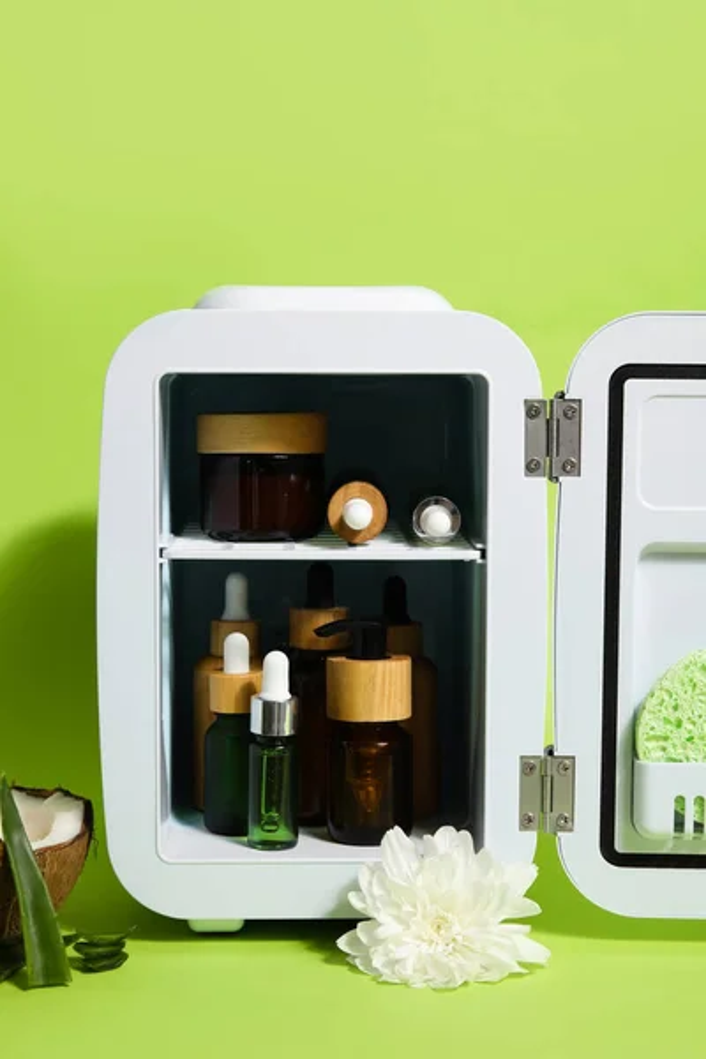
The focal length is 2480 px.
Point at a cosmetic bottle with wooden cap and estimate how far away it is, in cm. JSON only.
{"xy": [313, 685], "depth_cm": 112.2}
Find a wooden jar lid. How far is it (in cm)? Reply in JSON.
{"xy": [263, 433], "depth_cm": 107.9}
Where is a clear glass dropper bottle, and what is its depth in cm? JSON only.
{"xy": [274, 759], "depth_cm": 106.9}
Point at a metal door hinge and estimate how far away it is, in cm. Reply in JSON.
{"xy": [546, 793], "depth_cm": 105.7}
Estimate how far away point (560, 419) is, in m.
1.045
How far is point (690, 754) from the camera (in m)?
1.056
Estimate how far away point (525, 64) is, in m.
1.278
